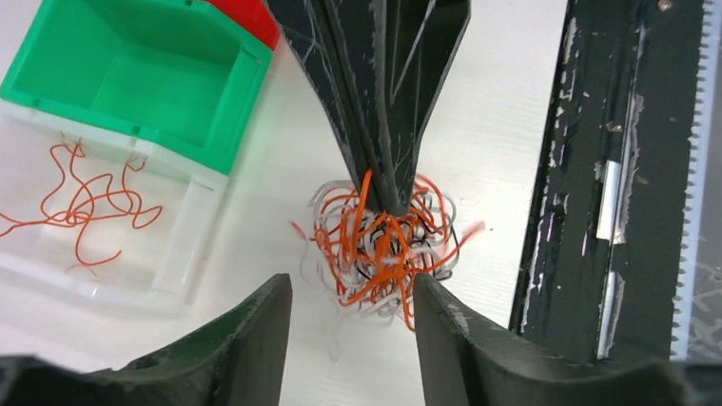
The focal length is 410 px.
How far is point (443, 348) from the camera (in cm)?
10.0
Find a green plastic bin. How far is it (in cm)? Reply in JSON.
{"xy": [146, 68], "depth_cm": 40.2}
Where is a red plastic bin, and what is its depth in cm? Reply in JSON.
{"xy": [256, 26], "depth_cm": 35.2}
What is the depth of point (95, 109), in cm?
39.8
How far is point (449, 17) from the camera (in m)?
0.140
